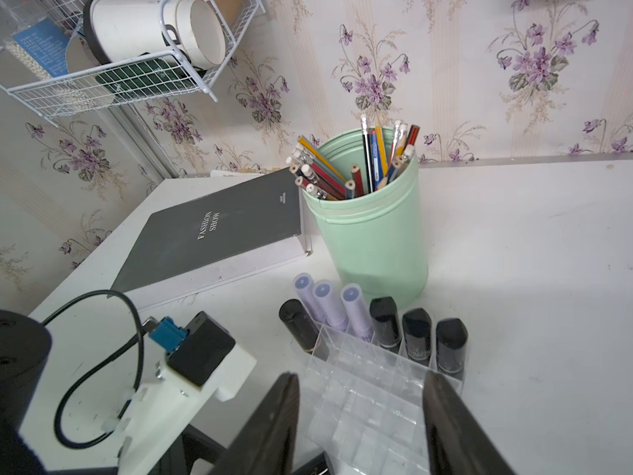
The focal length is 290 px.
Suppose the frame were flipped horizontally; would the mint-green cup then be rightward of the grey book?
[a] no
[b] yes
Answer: [a] no
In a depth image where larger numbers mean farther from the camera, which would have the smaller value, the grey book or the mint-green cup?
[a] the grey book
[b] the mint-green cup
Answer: [b] the mint-green cup
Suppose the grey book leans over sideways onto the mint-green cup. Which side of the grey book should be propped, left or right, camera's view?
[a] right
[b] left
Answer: [a] right
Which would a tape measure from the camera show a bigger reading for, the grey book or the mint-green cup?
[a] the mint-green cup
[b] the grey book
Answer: [b] the grey book
